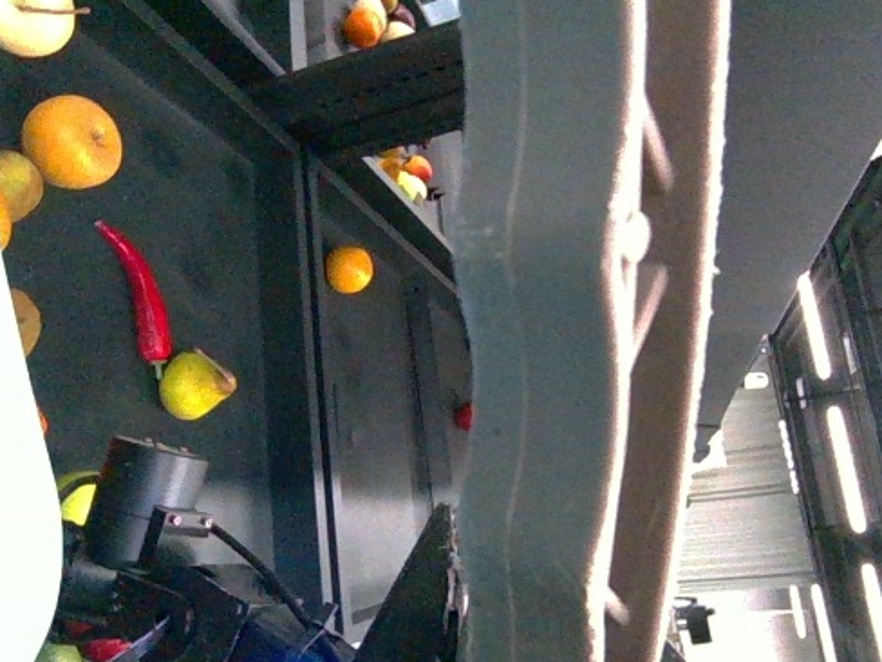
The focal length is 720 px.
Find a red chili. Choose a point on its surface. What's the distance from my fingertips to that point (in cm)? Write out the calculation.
Where the fingertips would meet: pixel (488, 529), depth ≈ 10.2 cm
Red chili: pixel (138, 290), depth ≈ 73.2 cm
Ahead = object depth - fingertip depth = 73.2 - 10.2 = 63.0 cm
Right of the fingertips ≈ -30.2 cm
Down from the fingertips ≈ -11.0 cm
Total distance = √(ahead² + right² + down²) = √(63.0² + (-30.2)² + (-11.0)²) = 70.7 cm
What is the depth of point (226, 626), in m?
0.369
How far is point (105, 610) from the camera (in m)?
0.398
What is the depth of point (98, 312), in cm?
69.3
